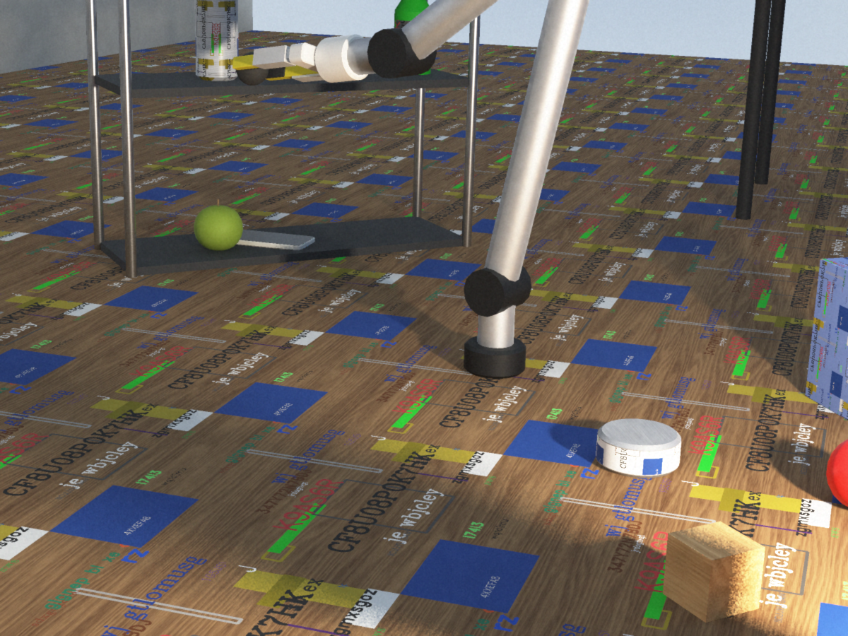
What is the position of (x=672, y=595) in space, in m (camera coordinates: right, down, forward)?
(0.205, 0.229, 1.169)

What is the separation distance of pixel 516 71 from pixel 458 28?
330.3 cm

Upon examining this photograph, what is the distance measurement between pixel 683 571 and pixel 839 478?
0.265 metres

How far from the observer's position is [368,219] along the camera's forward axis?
2.543 m

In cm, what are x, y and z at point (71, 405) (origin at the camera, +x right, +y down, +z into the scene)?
(-39.3, 9.7, 157.4)

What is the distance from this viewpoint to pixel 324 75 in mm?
1752

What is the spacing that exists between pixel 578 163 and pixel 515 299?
1522mm

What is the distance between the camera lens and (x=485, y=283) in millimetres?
1681

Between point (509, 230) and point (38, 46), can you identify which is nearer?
point (509, 230)

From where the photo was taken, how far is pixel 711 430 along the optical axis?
1.559 metres

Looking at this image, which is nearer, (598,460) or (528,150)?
(598,460)

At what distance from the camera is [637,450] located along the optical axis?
55.46 inches

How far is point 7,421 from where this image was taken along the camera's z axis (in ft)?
4.988

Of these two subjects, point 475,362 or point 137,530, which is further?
point 475,362

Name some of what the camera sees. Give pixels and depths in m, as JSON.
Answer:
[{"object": "can", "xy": [638, 448], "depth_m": 1.410}]

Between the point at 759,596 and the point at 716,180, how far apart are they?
1960 millimetres

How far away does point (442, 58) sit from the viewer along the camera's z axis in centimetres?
524.7

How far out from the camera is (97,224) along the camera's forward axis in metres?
2.251
